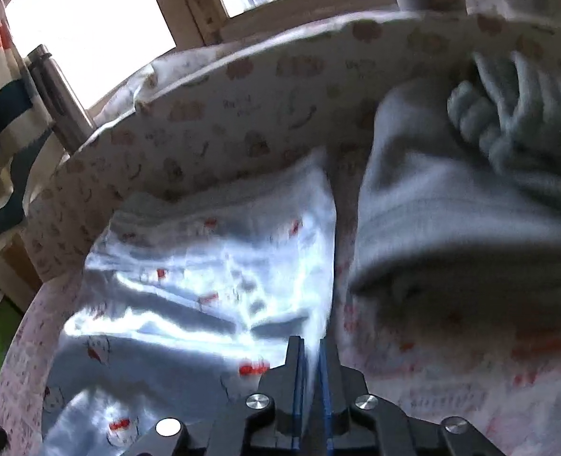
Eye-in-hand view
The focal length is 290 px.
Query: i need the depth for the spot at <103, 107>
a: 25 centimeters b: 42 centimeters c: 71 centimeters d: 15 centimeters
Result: b
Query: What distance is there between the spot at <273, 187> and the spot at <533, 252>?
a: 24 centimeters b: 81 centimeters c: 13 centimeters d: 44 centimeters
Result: a
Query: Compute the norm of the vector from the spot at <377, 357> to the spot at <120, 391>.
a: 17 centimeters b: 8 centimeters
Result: a
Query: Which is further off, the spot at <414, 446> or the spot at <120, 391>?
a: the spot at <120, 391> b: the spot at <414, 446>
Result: a
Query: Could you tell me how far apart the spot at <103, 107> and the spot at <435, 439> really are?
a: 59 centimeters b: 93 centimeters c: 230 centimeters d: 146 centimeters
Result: a
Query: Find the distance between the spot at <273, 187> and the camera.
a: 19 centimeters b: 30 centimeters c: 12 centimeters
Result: b
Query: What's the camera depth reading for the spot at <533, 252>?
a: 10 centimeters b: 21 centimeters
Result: a
